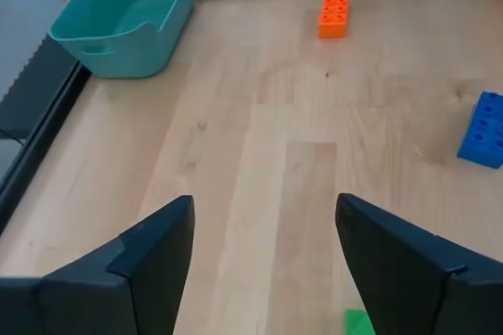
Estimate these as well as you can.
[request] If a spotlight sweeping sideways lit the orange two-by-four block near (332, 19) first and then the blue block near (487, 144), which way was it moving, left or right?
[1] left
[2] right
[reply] [2]
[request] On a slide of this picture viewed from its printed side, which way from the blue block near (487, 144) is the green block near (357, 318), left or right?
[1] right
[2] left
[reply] [2]
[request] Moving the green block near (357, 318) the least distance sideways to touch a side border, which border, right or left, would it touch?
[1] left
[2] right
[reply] [2]
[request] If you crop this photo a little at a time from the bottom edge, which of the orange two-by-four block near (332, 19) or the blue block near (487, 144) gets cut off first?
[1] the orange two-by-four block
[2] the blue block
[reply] [2]
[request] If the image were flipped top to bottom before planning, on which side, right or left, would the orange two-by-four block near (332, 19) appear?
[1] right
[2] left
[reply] [1]
